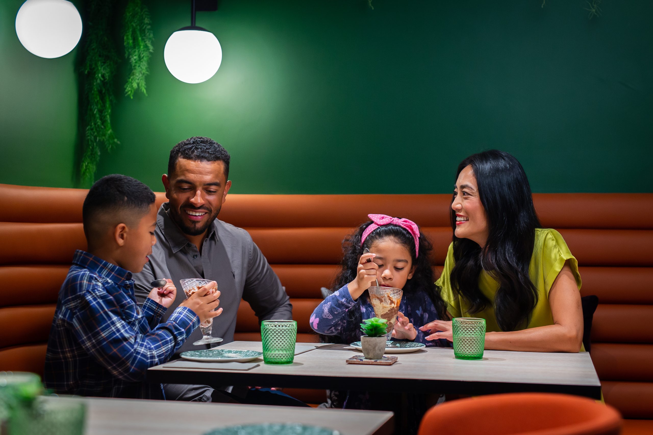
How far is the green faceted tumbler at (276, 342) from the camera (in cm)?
187.3
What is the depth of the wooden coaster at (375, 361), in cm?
187.5
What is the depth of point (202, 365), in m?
1.82
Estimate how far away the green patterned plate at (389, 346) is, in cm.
216.8
